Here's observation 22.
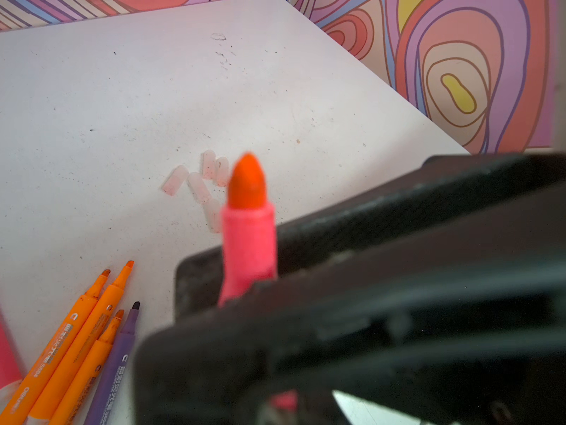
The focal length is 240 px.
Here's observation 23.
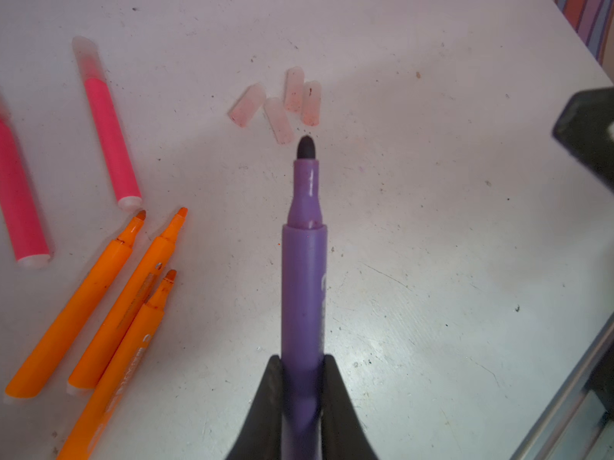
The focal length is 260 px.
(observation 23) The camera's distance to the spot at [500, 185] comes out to 0.290 m.
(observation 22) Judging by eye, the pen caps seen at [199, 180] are 0.295 m from the camera.
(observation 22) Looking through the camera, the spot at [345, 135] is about 0.428 m away.
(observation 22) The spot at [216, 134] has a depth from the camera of 0.346 m.
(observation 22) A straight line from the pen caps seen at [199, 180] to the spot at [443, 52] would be 0.559 m long.
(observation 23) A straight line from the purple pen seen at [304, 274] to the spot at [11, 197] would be 0.210 m long.
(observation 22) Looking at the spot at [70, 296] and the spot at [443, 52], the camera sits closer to the spot at [70, 296].
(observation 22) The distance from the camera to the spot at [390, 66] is 0.590 m.
